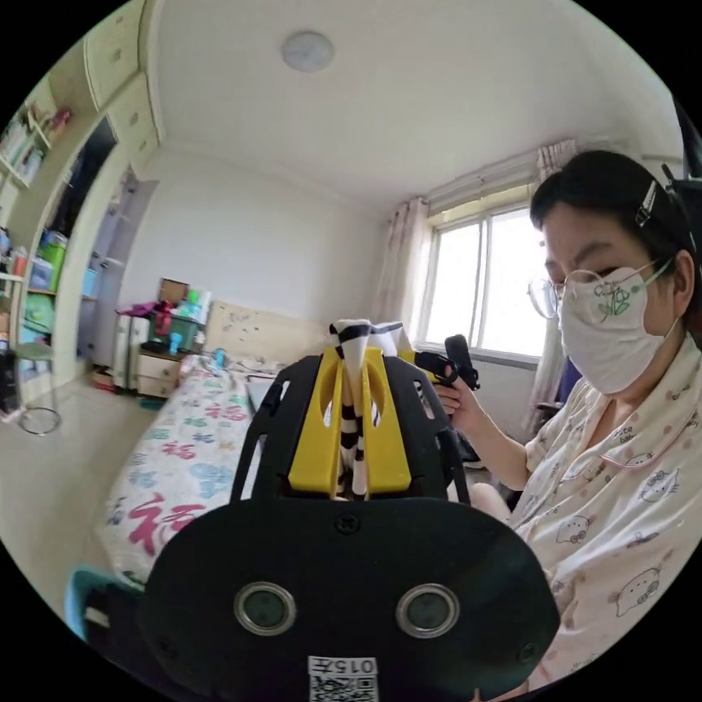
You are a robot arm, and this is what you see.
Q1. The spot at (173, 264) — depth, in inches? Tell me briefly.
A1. Seen from the camera, the spot at (173, 264) lies at a depth of 85.5in.

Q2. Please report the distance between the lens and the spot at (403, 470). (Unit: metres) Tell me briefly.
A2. From where the picture was taken, the spot at (403, 470) is about 0.066m away.

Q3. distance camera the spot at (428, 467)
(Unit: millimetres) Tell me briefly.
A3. From the viewpoint of this photo, the spot at (428, 467) is 65mm away.

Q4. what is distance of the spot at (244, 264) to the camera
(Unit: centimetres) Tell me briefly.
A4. From the lens, the spot at (244, 264) is about 266.0cm away.

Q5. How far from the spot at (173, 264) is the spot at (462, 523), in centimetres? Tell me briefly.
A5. distance from the spot at (462, 523) to the spot at (173, 264) is roughly 325.1cm

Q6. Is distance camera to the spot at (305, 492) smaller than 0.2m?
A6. Yep.

